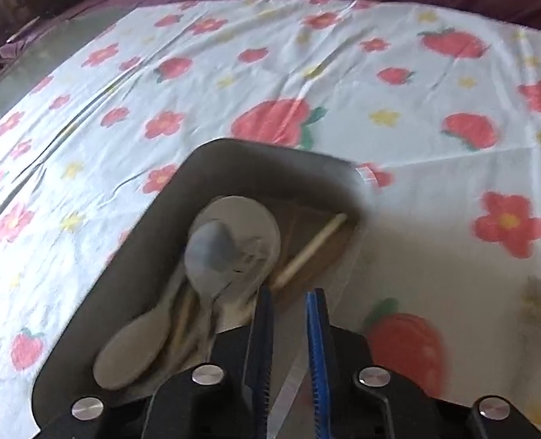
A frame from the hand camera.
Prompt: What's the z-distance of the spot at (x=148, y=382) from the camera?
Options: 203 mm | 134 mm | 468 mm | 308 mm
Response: 203 mm

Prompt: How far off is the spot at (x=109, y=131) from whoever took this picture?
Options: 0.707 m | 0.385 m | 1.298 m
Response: 0.385 m

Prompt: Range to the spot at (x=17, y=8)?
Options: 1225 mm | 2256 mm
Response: 1225 mm

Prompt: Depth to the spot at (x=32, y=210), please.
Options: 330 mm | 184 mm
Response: 330 mm

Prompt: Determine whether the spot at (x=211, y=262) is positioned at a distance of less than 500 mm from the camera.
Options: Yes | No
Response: Yes

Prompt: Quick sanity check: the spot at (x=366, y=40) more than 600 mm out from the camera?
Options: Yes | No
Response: No

